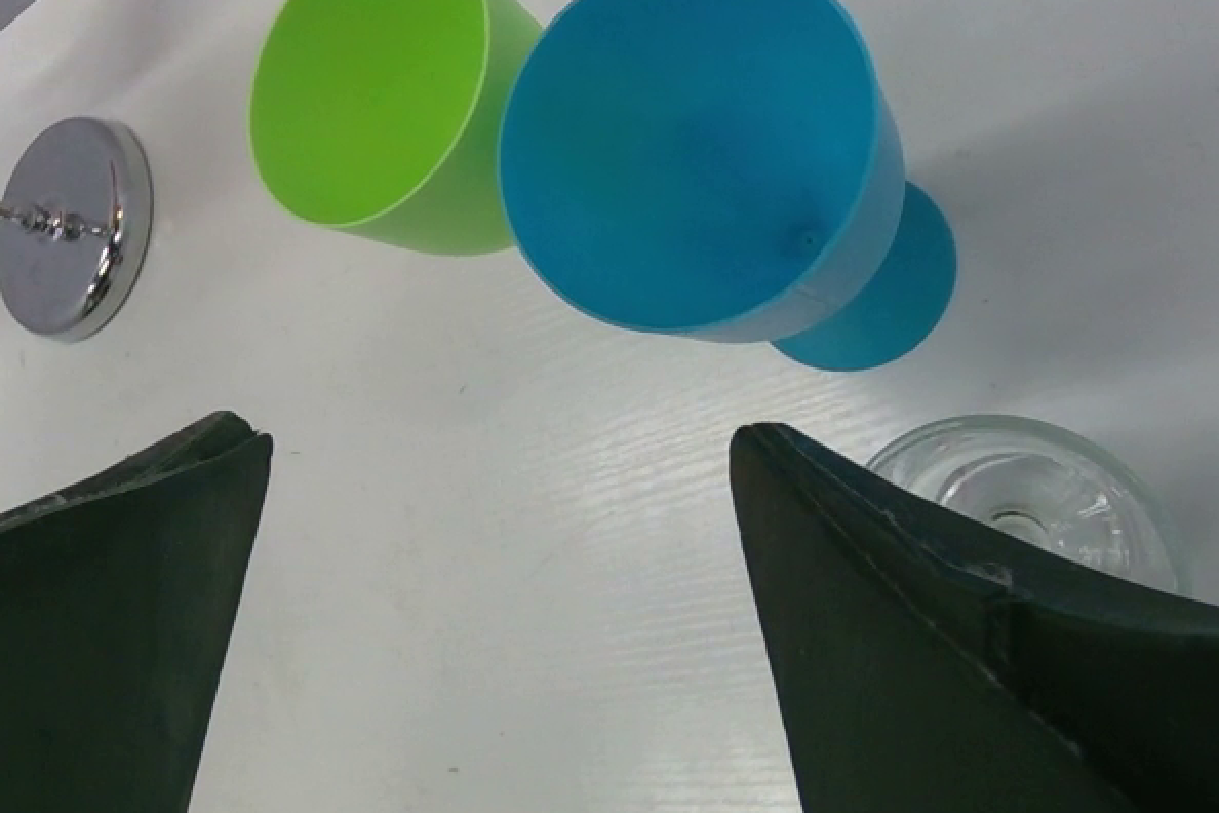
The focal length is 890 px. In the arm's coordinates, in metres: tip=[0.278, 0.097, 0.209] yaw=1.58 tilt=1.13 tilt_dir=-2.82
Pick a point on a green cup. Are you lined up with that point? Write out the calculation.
Green cup: pixel (399, 42)
Spot straight below the gripper: (810, 461)
Gap right in the image ~ -0.080 m
Gap up in the image ~ 0.123 m
Image right, in the arm's axes = (cos(yaw), sin(yaw)) = (cos(1.58), sin(1.58)) = (-0.009, 1.000)
Image up, in the arm's axes = (-sin(yaw), cos(yaw)) = (-1.000, -0.009)
Move = gap right * image right + gap up * image up = -0.080 * (-0.009, 1.000) + 0.123 * (-1.000, -0.009) = (-0.122, -0.081) m
New position = tip + move = (0.278, 0.097) + (-0.122, -0.081) = (0.156, 0.016) m
Length of the move = sqrt((-0.122)**2 + (-0.081)**2) = 0.146 m
Lined up (within 0.02 m)? 0.146 >= 0.02, so no
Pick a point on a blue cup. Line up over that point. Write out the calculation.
Blue cup: pixel (719, 216)
Spot straight below the gripper: (810, 461)
Gap right in the image ~ -0.002 m
Gap up in the image ~ 0.071 m
Image right, in the arm's axes = (cos(yaw), sin(yaw)) = (cos(1.58), sin(1.58)) = (-0.009, 1.000)
Image up, in the arm's axes = (-sin(yaw), cos(yaw)) = (-1.000, -0.009)
Move = gap right * image right + gap up * image up = -0.002 * (-0.009, 1.000) + 0.071 * (-1.000, -0.009) = (-0.071, -0.003) m
New position = tip + move = (0.278, 0.097) + (-0.071, -0.003) = (0.207, 0.094) m
Length of the move = sqrt((-0.071)**2 + (-0.003)**2) = 0.071 m
Lined up already (within 0.02 m)? 0.071 >= 0.02, so no
